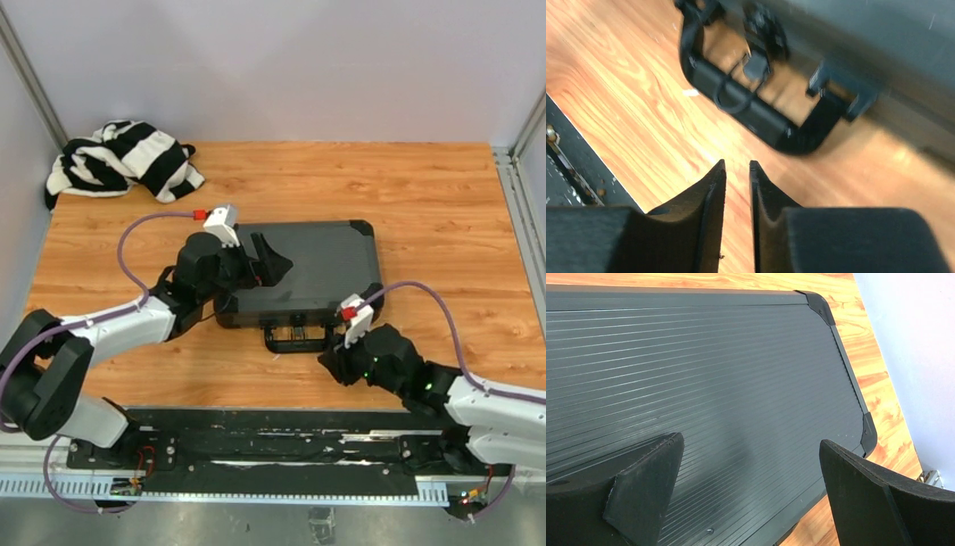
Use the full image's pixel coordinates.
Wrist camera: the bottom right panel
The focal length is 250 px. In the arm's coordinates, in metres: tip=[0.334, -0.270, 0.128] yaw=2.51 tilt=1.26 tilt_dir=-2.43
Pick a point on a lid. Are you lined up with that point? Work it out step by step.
Lid: pixel (675, 358)
Going straight down, the gripper lands at: (726, 448)
Error right in the picture ≈ -0.043 m
Error up in the picture ≈ 0.054 m
Picture right, in the arm's axes = (cos(yaw), sin(yaw)) = (cos(2.51), sin(2.51)) = (-0.807, 0.590)
Picture up, in the arm's axes = (-sin(yaw), cos(yaw)) = (-0.590, -0.807)
Move = error right * picture right + error up * picture up = -0.043 * (-0.807, 0.590) + 0.054 * (-0.590, -0.807) = (0.003, -0.069) m
Target = tip + move = (0.334, -0.270) + (0.003, -0.069) = (0.337, -0.339) m
Distance to move = sqrt(0.003^2 + (-0.069)^2) = 0.069 m
Lined up (within 0.02 m)? 0.069 >= 0.02, so no
